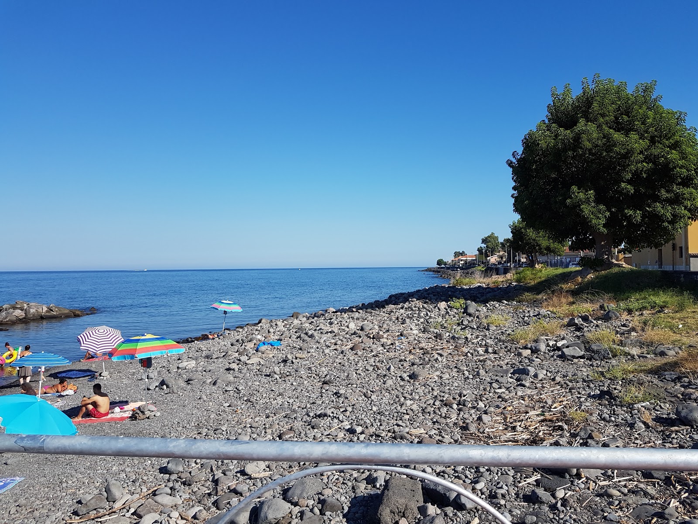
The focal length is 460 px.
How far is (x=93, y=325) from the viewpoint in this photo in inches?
1249

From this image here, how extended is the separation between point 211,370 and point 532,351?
820 cm

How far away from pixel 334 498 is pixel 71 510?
304 cm

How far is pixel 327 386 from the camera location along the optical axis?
956 cm

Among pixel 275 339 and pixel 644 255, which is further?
pixel 644 255

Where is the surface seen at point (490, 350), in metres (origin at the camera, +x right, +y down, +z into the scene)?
(3.39, 2.11, 10.91)

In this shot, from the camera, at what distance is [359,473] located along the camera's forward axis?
5312 mm

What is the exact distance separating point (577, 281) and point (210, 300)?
38.2 meters

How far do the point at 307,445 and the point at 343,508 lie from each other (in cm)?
373

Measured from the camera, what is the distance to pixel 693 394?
648 cm

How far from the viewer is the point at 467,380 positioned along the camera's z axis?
8914 millimetres

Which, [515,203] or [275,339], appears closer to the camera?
[275,339]

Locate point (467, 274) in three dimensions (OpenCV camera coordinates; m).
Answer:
(15.35, 1.67, 59.38)

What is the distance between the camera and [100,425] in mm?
8875

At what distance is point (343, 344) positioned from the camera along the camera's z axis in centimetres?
1359

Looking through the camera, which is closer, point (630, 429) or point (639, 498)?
point (639, 498)

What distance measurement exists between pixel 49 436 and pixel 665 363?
918 centimetres

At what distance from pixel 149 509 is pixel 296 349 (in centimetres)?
878

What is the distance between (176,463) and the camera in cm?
597

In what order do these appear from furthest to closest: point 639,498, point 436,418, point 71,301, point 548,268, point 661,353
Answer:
point 71,301
point 548,268
point 661,353
point 436,418
point 639,498

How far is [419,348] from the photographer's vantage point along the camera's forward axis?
12.1 metres

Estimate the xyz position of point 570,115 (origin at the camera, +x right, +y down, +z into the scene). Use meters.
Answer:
(9.55, -6.32, 19.66)

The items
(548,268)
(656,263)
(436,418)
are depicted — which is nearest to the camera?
(436,418)
